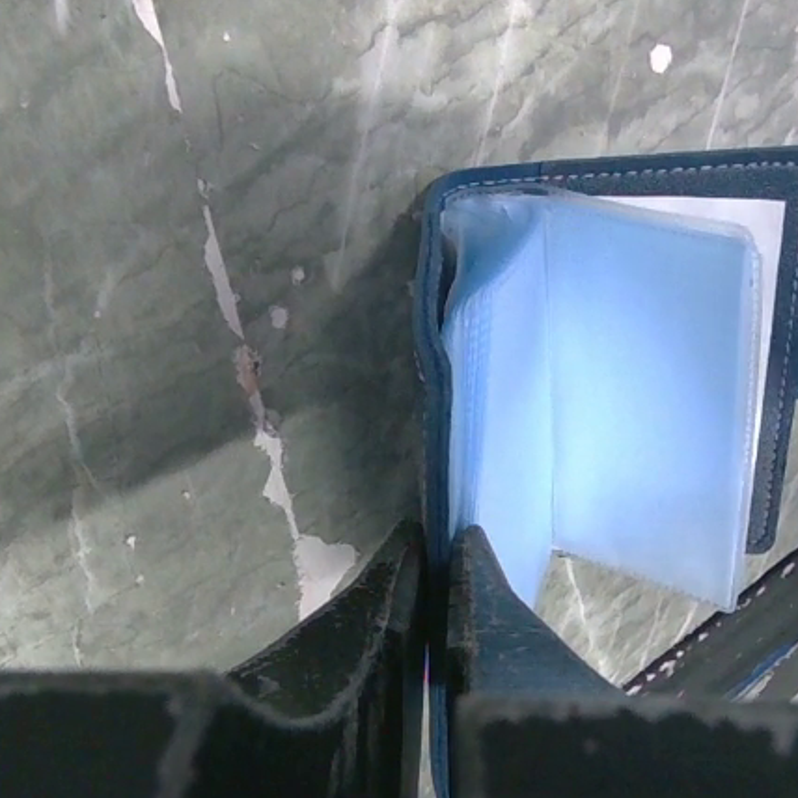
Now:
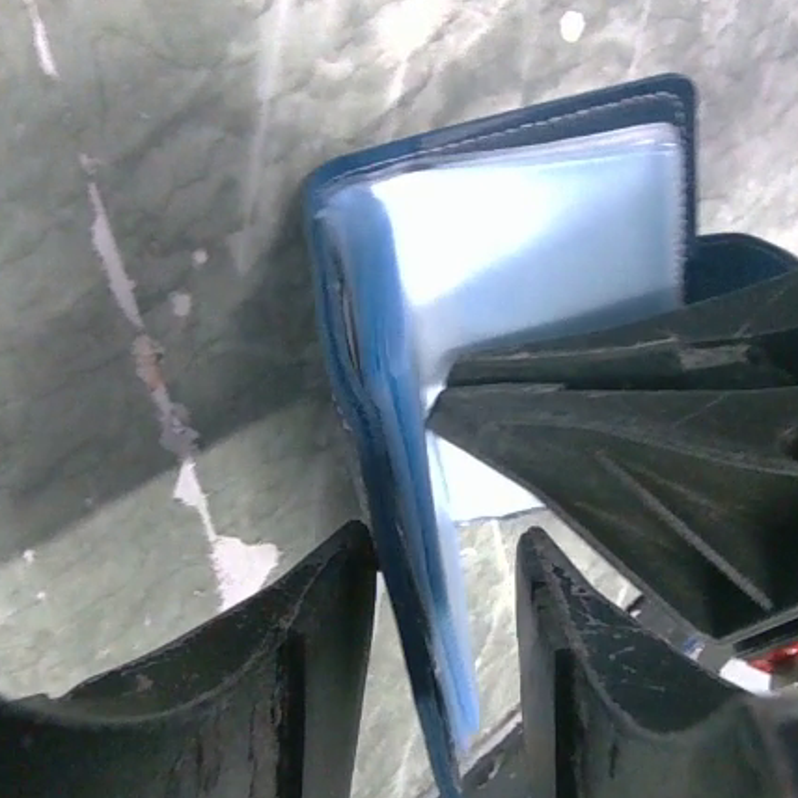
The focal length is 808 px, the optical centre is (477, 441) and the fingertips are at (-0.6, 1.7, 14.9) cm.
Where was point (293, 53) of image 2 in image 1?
[392, 87]
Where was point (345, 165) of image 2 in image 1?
[465, 178]
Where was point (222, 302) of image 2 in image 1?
[317, 317]
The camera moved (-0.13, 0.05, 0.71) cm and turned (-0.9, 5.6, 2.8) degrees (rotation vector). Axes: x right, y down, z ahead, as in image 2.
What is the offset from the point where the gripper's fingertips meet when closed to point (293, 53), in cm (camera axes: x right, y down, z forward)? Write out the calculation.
In image 1: (392, 87)
Lens distortion: small, but there's too little parallax to triangulate reliably
Depth by eye: about 14.1 cm
Right of the camera = (x - centre x) * depth / focal length = (293 - 477) * 14.1 / 808 = -3.2 cm
Down from the camera = (y - centre y) * depth / focal length = (53 - 441) * 14.1 / 808 = -6.8 cm
Offset = (right, down, depth) - fingertips = (-3.2, -6.8, 14.1) - (-0.6, 1.7, 14.9) = (-2.6, -8.5, -0.8) cm
Would closing now pinch that exact spot? no
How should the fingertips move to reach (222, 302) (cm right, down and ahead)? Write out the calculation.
In image 1: (317, 317)
Lens distortion: small
Without the rotation = (317, 317) rotated by (0.9, -5.6, -2.8) degrees = (226, 311)
Shift in y = 311 - 302 = 9 px, too small to triangulate
Depth by eye: about 15.1 cm
Right of the camera = (x - centre x) * depth / focal length = (222 - 477) * 15.1 / 808 = -4.8 cm
Down from the camera = (y - centre y) * depth / focal length = (302 - 441) * 15.1 / 808 = -2.6 cm
Offset = (right, down, depth) - fingertips = (-4.8, -2.6, 15.1) - (-0.6, 1.7, 14.9) = (-4.2, -4.3, 0.2) cm
Would closing now pinch that exact spot? no
